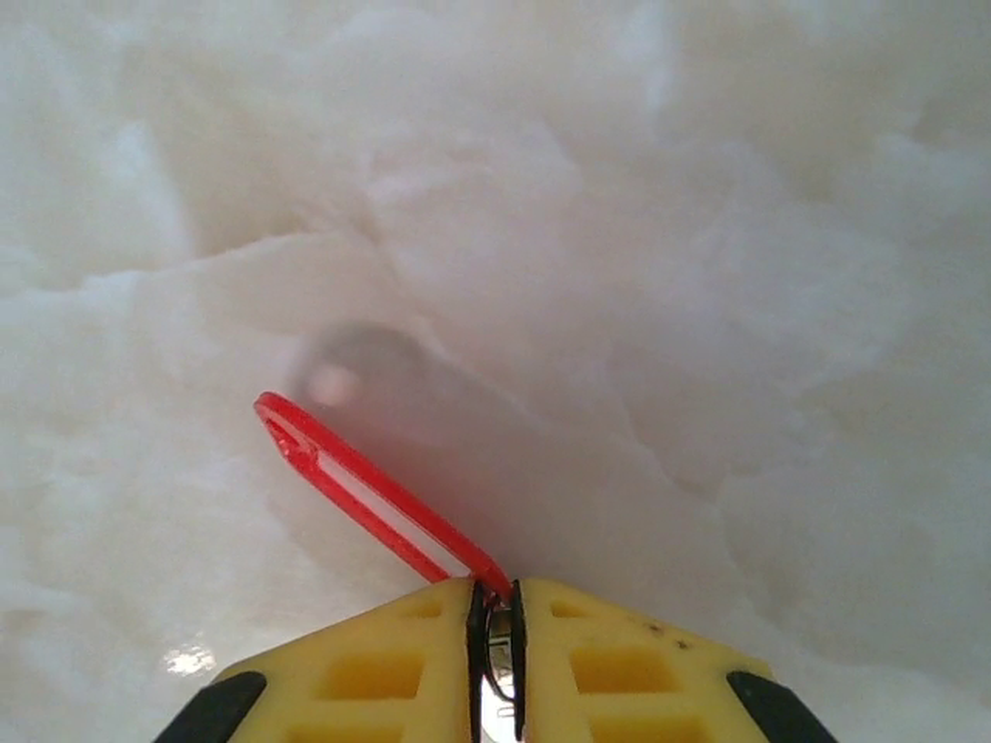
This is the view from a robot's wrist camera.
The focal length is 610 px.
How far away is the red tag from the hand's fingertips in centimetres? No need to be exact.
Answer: 3 cm.
